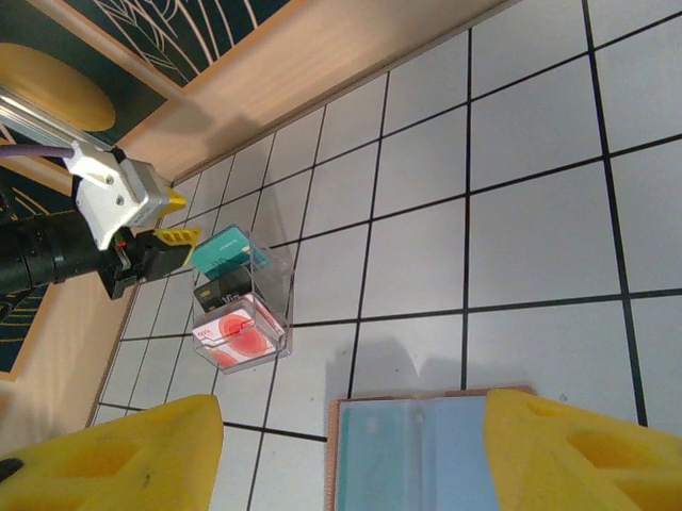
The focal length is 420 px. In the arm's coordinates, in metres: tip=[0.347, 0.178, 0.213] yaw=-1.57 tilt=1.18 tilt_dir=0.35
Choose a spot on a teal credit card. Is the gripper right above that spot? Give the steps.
Teal credit card: pixel (228, 250)
Going straight down, the gripper lands at: (590, 485)
Gap right in the image: about -0.262 m
Gap up in the image: about 0.233 m
Image right, in the arm's axes = (cos(yaw), sin(yaw)) = (cos(-1.57), sin(-1.57)) = (0.001, -1.000)
Image up, in the arm's axes = (-sin(yaw), cos(yaw)) = (1.000, 0.001)
Move = gap right * image right + gap up * image up = -0.262 * (0.001, -1.000) + 0.233 * (1.000, 0.001) = (0.233, 0.262) m
New position = tip + move = (0.347, 0.178) + (0.233, 0.262) = (0.580, 0.440) m
Length of the move = sqrt(0.233^2 + 0.262^2) = 0.351 m
Lined up (within 0.02 m)? 0.351 >= 0.02, so no
